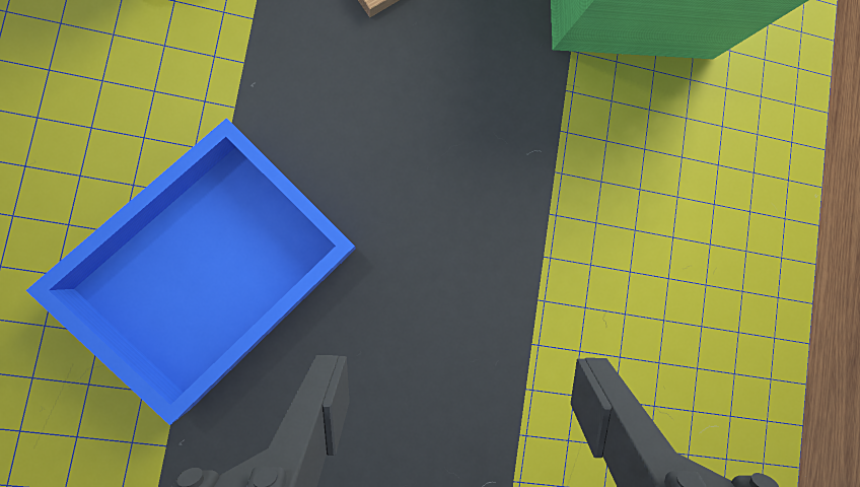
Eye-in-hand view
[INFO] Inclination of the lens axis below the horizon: 81 deg
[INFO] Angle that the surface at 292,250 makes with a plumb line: 90 deg
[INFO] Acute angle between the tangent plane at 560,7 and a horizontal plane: 90 deg
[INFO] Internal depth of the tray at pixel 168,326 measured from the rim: 2.1 cm
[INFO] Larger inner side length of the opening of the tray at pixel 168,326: 12.5 cm
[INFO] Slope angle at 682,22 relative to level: 90 deg
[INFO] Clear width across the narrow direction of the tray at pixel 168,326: 9.0 cm
